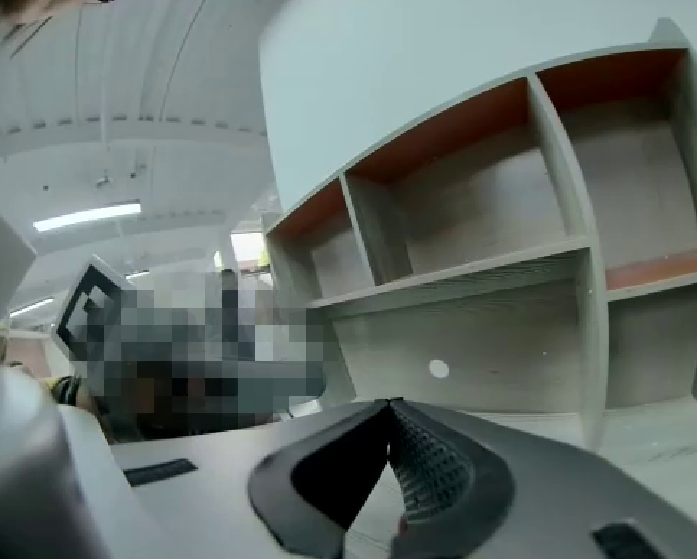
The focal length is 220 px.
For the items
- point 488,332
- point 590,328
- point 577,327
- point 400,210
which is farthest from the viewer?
point 400,210

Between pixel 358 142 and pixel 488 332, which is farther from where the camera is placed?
pixel 358 142

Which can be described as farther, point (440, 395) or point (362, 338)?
point (362, 338)

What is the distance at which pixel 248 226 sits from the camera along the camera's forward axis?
12.147ft

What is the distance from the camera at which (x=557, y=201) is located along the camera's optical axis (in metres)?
0.237

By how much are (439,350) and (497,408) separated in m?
0.186

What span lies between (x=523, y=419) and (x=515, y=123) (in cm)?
55.2

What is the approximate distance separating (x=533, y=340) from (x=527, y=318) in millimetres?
44

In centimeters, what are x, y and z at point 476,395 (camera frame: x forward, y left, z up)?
(38.6, -27.4, -25.6)

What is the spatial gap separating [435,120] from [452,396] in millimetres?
545

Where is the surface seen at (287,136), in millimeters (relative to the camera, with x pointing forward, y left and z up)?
(658, 213, 467)

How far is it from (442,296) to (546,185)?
0.898 ft

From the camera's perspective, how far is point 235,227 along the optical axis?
148.78 inches

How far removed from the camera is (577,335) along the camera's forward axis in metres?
0.235

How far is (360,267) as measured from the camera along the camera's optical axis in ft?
1.800

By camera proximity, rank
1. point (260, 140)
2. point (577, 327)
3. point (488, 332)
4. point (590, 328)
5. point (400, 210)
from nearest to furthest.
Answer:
point (590, 328) → point (577, 327) → point (488, 332) → point (400, 210) → point (260, 140)

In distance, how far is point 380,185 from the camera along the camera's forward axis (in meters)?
0.430

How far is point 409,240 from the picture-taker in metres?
0.442

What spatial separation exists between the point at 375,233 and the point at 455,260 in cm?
16.0

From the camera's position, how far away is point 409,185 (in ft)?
1.367

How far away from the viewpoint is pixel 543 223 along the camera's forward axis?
0.853ft

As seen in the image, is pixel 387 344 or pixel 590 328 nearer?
pixel 590 328

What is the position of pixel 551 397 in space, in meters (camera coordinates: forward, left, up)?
(0.270, -0.382, -0.230)
